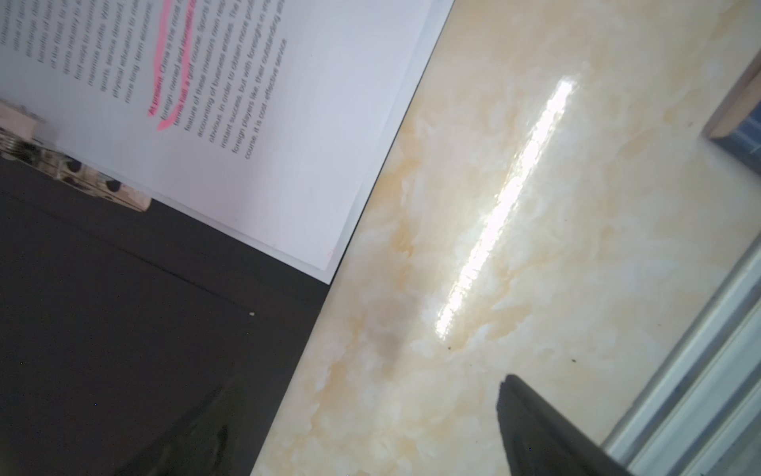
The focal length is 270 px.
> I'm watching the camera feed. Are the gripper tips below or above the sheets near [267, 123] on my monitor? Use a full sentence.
In the photo, the gripper tips are below the sheets near [267, 123].
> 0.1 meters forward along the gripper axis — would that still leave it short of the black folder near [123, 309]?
No.
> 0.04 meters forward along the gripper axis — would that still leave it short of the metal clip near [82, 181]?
Yes.
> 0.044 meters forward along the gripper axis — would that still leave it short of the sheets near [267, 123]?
Yes.
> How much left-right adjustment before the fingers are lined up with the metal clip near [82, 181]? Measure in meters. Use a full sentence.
The lateral shift required before the jaws line up with the metal clip near [82, 181] is 0.150 meters to the left.
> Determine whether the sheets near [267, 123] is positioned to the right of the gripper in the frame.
No.
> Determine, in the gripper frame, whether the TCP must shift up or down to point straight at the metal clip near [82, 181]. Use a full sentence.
To aim directly at the metal clip near [82, 181], the end effector must shift, in its own frame, up.
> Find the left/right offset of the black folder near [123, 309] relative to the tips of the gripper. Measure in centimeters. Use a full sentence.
The arm's lateral step to align the jaws with the black folder near [123, 309] is 14.2 centimeters to the left.
